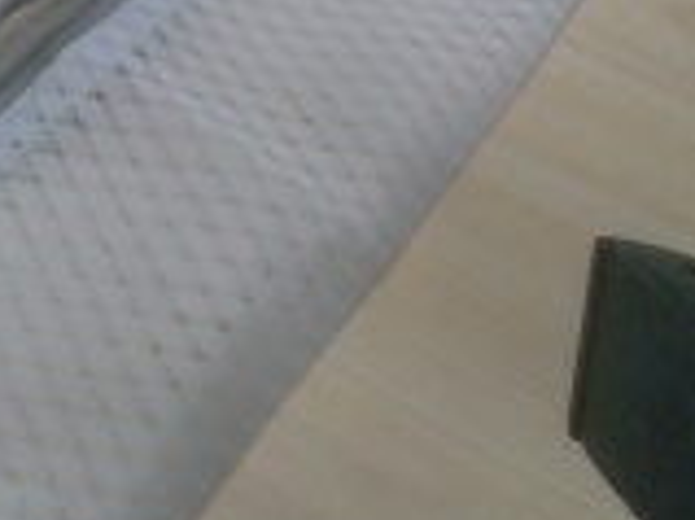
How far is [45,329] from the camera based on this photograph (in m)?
0.166

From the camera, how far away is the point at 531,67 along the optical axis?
0.696ft

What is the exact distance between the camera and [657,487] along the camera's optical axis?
91mm

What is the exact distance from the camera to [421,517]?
0.165 m

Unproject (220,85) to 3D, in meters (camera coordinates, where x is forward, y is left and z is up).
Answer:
(0.196, 0.027, 0.037)

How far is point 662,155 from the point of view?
207mm

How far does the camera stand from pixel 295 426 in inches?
6.60

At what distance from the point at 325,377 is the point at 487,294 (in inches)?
1.41

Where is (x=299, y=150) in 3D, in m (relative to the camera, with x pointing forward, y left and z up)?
(0.192, 0.010, 0.022)

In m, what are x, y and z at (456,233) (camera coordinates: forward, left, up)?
(0.191, -0.020, 0.005)

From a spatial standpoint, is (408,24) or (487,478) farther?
(408,24)

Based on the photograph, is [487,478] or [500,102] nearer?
[487,478]

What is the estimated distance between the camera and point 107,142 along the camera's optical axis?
0.185 meters

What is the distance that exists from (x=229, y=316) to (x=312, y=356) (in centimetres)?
1.7

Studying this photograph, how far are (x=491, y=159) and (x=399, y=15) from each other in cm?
4.0

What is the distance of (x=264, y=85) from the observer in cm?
19.8

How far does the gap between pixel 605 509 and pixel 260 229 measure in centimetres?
7.7

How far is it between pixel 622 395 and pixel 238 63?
0.127 metres

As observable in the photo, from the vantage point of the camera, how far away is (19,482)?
6.05 inches

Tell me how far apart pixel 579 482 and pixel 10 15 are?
145mm

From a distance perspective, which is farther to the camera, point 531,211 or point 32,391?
point 531,211
